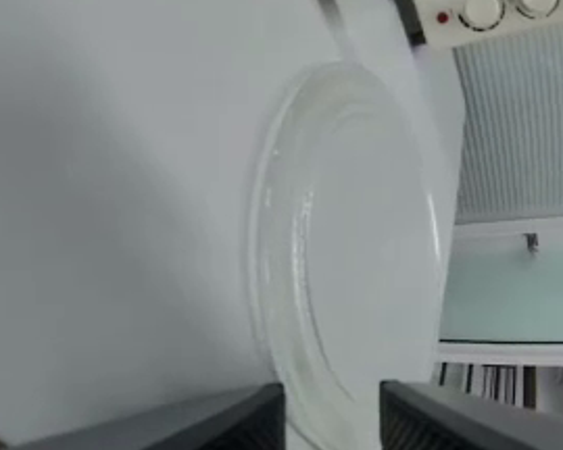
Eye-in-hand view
which nearer the spot at pixel (x=222, y=276) or the spot at pixel (x=555, y=215) ... The spot at pixel (x=222, y=276).
spatial distance the spot at pixel (x=555, y=215) to the spot at pixel (x=126, y=26) ... 126.3 centimetres.
the spot at pixel (x=67, y=232) depth estimate ... 7.1 centimetres.
estimated 3D distance, the spot at pixel (x=222, y=276) to the spot at pixel (x=209, y=238) ... 1.4 centimetres.
the spot at pixel (x=384, y=71) ↔ the spot at pixel (x=67, y=232) distance ... 26.4 centimetres.
depth to the spot at pixel (x=384, y=71) ... 24.9 centimetres.
the spot at pixel (x=539, y=273) camera depth ... 149.5 centimetres.
